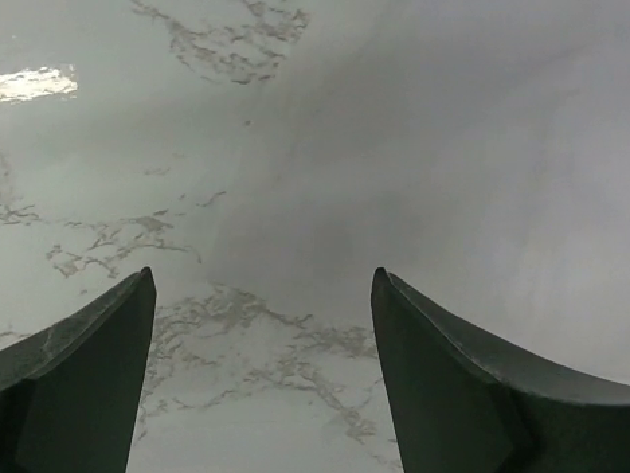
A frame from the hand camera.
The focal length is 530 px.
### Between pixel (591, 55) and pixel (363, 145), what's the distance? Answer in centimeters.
roughly 8.1cm

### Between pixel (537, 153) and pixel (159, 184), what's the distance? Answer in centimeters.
roughly 13.1cm

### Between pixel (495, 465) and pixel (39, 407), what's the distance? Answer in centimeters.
roughly 6.5cm

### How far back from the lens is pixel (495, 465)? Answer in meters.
roughly 0.075m

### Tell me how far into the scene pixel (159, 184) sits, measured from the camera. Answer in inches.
roughly 6.4in

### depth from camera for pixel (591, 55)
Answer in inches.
roughly 7.0in

